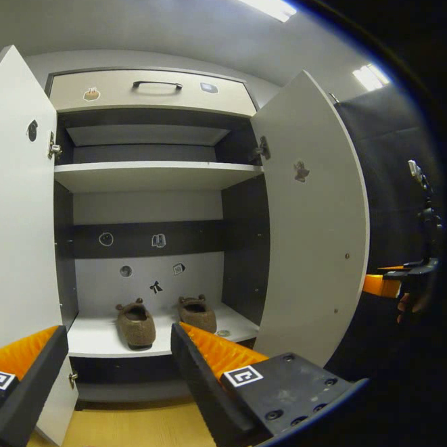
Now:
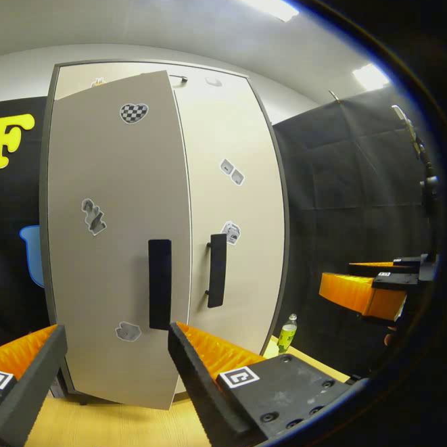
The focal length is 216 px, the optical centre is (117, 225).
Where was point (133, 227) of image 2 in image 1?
moved
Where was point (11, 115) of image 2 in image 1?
hidden
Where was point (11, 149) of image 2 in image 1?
hidden
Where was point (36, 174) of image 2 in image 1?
hidden
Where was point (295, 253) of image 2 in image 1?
hidden
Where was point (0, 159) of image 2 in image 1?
hidden
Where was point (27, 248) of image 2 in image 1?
hidden
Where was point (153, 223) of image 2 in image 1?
moved
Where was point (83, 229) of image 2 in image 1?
moved
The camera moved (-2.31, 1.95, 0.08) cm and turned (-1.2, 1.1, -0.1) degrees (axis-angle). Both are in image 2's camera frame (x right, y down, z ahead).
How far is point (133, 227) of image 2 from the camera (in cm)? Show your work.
Same point in image 1: it moved, so can't triangulate
Depth: about 32.7 cm
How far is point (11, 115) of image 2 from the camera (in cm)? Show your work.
Same point in image 1: hidden, so can't triangulate
Depth: about 87.1 cm
